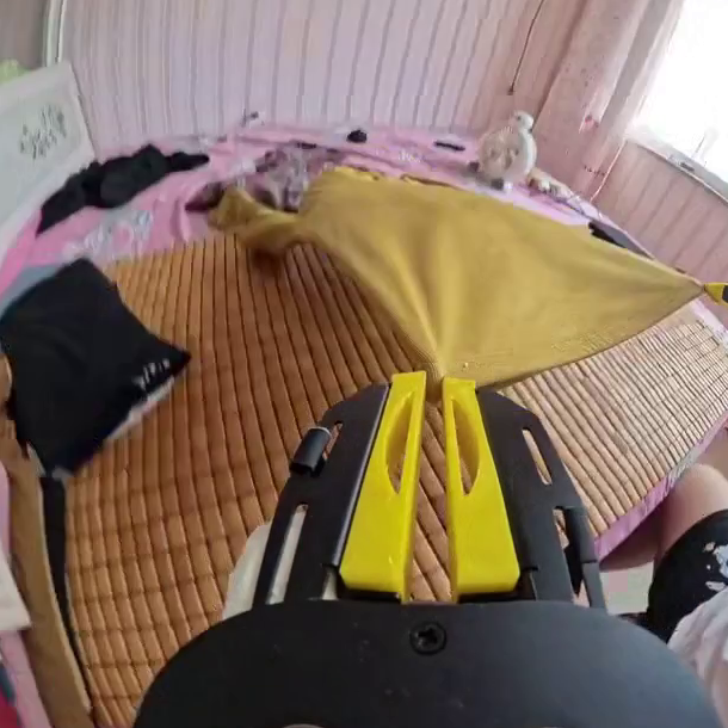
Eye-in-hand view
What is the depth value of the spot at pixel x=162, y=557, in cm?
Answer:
28.1
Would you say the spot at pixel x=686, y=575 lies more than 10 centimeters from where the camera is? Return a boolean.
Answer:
true
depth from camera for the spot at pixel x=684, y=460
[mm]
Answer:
385
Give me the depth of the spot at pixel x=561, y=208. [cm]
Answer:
98.9
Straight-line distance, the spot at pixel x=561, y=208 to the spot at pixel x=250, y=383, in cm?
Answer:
117.1
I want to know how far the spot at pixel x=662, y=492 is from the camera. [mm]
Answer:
369
